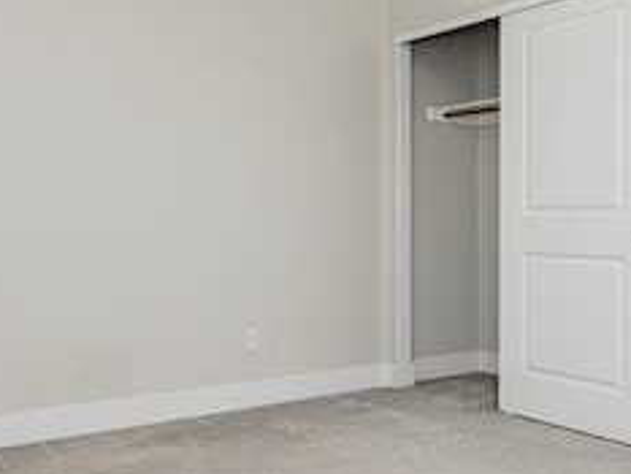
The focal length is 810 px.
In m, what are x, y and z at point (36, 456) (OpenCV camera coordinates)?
(-1.14, 0.91, 3.58)

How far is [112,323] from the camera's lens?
4.02 m

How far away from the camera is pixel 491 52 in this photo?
17.2 ft

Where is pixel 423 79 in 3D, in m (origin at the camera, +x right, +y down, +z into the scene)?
(0.68, -0.98, 4.97)

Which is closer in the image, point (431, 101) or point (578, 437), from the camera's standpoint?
point (578, 437)

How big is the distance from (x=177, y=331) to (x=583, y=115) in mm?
2250

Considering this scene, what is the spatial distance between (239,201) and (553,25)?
1845mm

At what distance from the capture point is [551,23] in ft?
12.4

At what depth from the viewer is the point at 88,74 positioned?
155 inches

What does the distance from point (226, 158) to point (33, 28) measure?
1089 mm

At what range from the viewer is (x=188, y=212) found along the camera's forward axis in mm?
4238

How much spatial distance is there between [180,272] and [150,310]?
24 cm

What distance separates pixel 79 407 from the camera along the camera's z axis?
393cm

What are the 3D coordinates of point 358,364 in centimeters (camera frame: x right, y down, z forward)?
(27, 74, 482)

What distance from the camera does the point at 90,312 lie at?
3.96 m

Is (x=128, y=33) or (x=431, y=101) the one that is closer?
(x=128, y=33)

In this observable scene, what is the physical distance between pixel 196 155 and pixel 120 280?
73 cm

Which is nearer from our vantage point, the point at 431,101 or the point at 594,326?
the point at 594,326

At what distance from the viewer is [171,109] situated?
4186 mm

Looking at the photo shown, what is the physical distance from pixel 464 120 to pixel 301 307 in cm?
162

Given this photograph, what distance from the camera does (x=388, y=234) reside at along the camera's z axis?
4.92 metres
